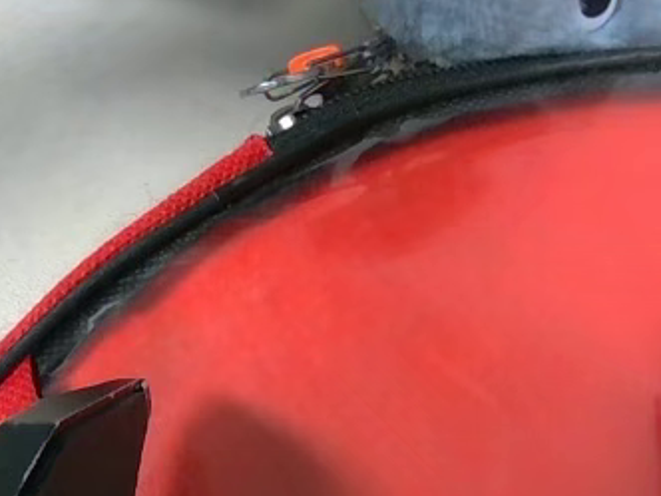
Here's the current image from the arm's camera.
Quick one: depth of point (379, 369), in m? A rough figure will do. Around 0.11 m.
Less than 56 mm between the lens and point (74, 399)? No.
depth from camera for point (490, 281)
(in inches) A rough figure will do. Around 5 in.
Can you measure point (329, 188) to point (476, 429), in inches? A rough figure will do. Around 2 in.
